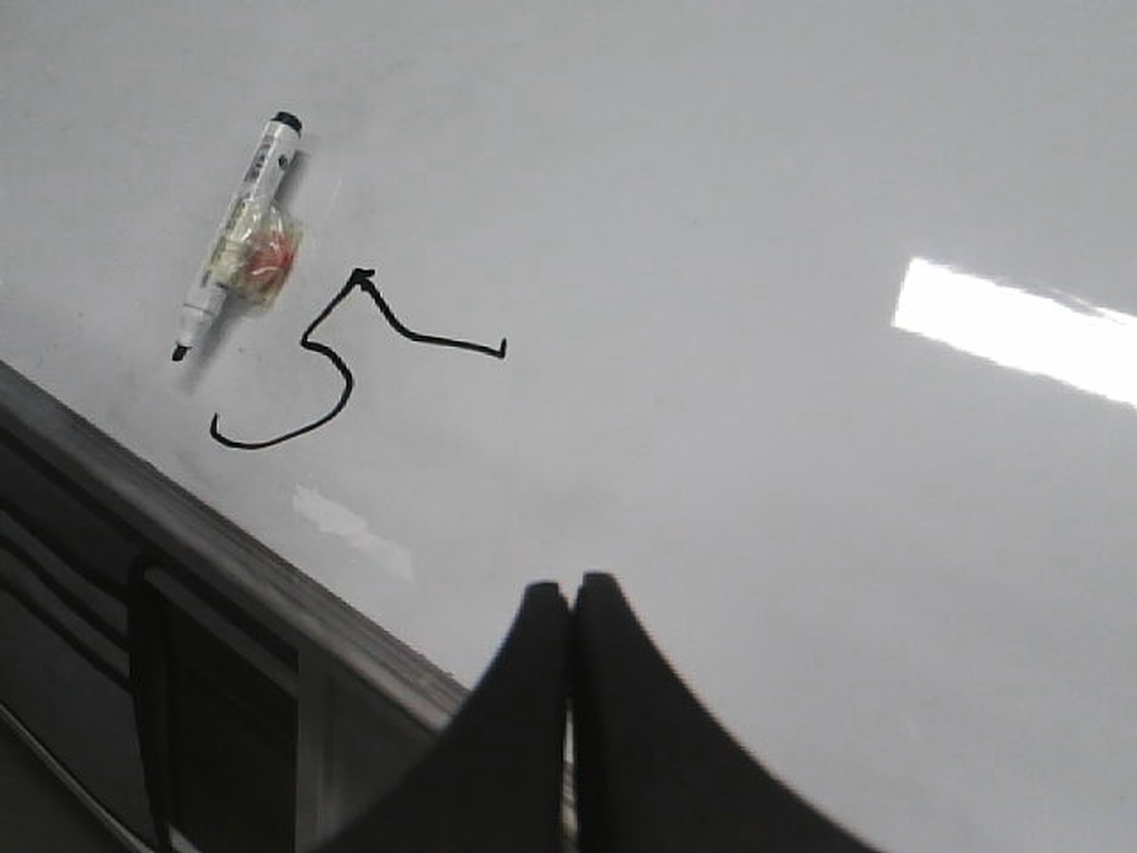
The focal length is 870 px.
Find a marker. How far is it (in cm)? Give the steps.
Position in the image: (274, 155)
Edges: (176, 359), (293, 115)
Size in pixels = sqrt((293 - 176)**2 + (359 - 115)**2) = 271 px
Actual size ~ 13.2 cm
Distance = focal length * actual size / size in pixels = 870 * 13.2 / 271 = 42.4 cm
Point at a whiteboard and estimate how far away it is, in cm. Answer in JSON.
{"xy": [862, 523], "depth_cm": 29.9}
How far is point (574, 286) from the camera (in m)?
0.36
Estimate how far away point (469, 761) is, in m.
0.07
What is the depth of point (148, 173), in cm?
47.0
